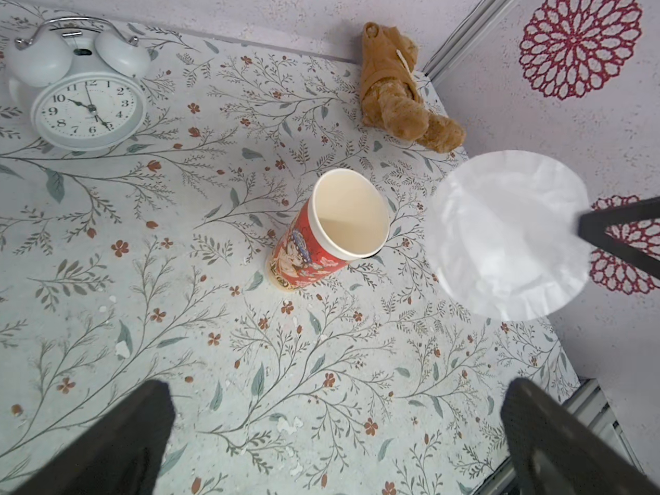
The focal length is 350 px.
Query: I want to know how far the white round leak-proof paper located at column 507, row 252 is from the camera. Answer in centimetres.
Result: 23.8 cm
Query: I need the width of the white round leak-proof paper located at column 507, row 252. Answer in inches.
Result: 4.0 in
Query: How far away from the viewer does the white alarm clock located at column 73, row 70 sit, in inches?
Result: 12.3 in
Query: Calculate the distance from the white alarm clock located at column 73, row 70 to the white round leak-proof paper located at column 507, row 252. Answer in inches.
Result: 15.3 in
